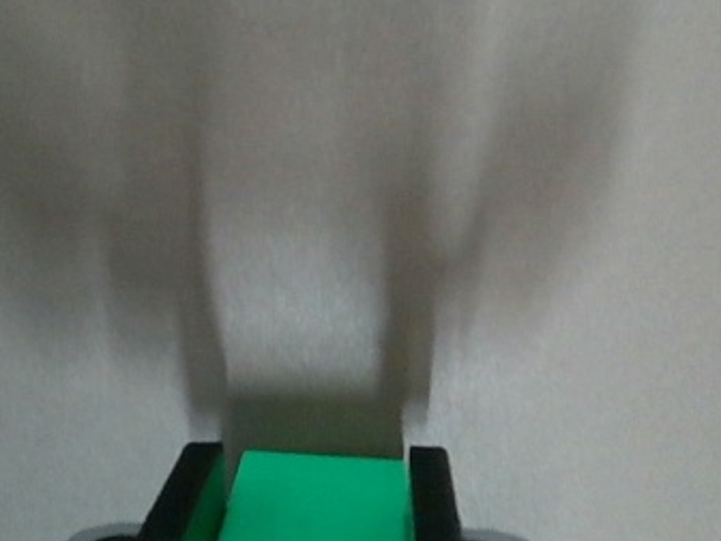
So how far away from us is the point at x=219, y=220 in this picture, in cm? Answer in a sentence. Looking through the camera, the point at x=219, y=220 is about 15.5 cm away.
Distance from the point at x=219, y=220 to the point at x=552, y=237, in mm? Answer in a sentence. Between the point at x=552, y=237 and the point at x=219, y=220, the distance is 62 mm.
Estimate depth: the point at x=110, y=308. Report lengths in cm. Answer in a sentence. The point at x=110, y=308 sits 16.1 cm from the camera.
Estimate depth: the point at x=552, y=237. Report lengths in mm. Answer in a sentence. The camera sees the point at x=552, y=237 at a depth of 157 mm.
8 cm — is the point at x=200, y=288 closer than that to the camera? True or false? false
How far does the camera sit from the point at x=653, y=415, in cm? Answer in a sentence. The point at x=653, y=415 lies at roughly 17.0 cm from the camera.
